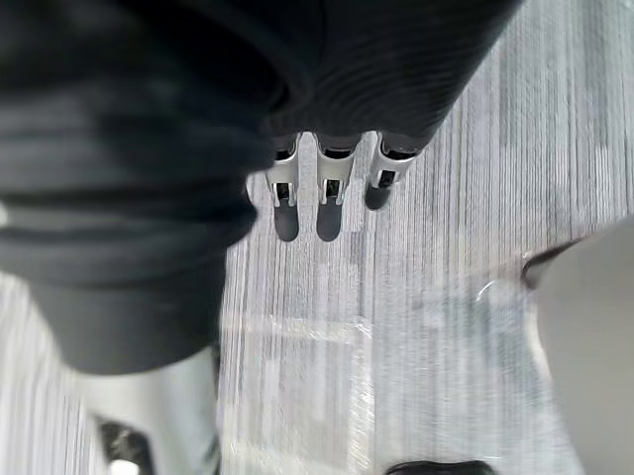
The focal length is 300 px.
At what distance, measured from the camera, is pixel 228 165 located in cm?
4.7

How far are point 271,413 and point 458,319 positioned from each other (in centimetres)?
35.9

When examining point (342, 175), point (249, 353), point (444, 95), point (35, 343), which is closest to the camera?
point (444, 95)

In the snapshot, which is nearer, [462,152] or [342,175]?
[342,175]

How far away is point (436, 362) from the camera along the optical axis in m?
0.450

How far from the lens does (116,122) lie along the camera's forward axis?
0.127ft

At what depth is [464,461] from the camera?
1.399 feet

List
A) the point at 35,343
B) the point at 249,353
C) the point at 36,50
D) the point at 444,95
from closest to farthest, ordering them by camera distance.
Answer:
the point at 36,50, the point at 444,95, the point at 249,353, the point at 35,343

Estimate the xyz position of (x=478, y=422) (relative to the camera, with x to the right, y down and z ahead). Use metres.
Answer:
(0.242, 0.247, 0.426)

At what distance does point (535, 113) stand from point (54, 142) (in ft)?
1.852

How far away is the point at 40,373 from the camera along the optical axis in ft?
2.719

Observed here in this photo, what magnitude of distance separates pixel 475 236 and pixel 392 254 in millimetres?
122

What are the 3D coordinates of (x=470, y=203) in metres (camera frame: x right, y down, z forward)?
(0.244, -0.070, 0.454)

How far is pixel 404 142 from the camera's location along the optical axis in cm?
9.5

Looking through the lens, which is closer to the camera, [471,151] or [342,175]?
[342,175]

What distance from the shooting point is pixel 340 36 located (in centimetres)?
4.5

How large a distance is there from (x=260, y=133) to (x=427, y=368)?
489 mm

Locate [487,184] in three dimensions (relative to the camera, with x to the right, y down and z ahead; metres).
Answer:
(0.267, -0.097, 0.447)

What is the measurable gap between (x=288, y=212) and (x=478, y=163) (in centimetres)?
42.1

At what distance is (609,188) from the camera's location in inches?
15.56

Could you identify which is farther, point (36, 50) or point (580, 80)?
point (580, 80)

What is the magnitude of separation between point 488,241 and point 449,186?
10.2 centimetres

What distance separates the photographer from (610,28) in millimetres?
400
